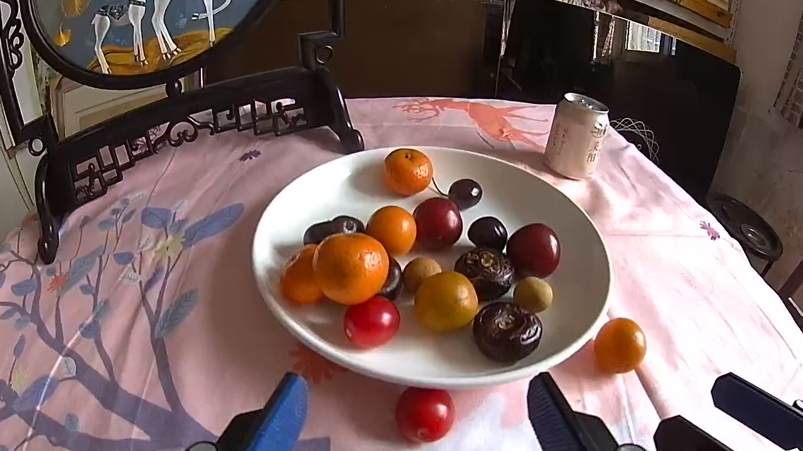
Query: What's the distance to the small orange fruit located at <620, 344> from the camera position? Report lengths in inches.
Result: 8.4 in or so.
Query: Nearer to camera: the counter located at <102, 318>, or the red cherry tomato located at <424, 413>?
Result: The red cherry tomato is closest.
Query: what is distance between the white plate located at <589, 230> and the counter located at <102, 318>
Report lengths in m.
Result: That's roughly 0.393 m.
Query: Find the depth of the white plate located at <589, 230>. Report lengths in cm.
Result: Roughly 28.5 cm.
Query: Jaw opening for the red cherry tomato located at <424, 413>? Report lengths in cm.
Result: 3.1 cm, roughly.
